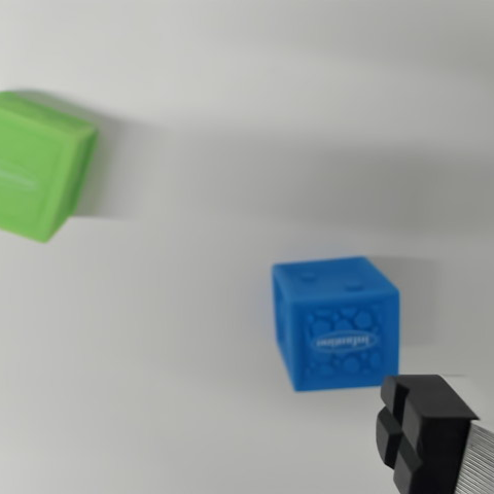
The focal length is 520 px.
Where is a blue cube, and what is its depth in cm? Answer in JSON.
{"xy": [337, 306], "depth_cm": 26.2}
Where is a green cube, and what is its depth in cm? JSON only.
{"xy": [19, 153], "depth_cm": 24.1}
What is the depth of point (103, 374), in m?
0.334
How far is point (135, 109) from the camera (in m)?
0.285
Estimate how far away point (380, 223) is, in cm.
30.2
